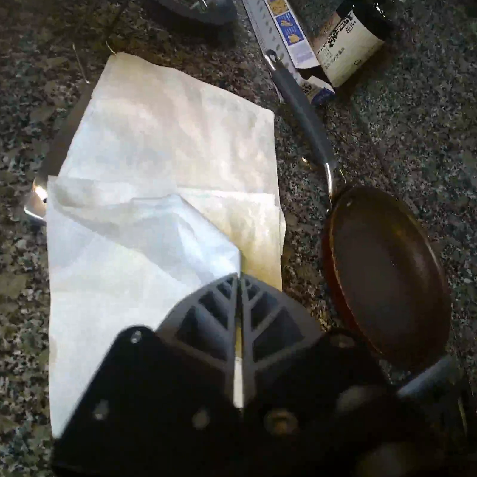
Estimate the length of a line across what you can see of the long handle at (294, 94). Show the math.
Physical size ≈ 15.9 cm
Edges: (273, 50), (332, 174)
Size in the image = √((332 − 273)² + (174 − 50)²) = 137 px
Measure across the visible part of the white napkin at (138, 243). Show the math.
Physical size ≈ 16.7 cm
Edges: (48, 245), (283, 241)
Size in the image = √((283 − 48)² + (245 − 241)²) = 235 px
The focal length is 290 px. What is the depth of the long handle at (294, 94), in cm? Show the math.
Depth = focal length × physical size ÷ size in the image = 290 × 15.9 ÷ 137 = 33.7 cm
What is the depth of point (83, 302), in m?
0.156
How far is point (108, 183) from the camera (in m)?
0.188
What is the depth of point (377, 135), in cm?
48.3
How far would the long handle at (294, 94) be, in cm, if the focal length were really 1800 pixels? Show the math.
Depth = focal length × physical size ÷ size in the image = 1800 × 15.9 ÷ 137 = 208.9 cm
